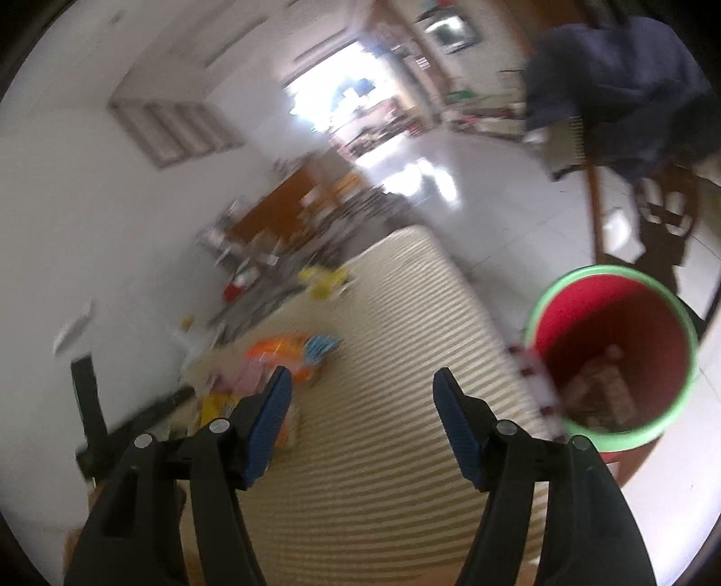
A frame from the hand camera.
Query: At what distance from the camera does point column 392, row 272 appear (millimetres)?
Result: 439 mm
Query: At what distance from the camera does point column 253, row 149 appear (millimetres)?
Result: 2908 mm
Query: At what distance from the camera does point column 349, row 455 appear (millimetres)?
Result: 262 mm
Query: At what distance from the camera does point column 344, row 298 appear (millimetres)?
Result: 479 mm
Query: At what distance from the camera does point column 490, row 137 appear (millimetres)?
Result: 2448 mm
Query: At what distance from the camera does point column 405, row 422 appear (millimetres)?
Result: 253 mm
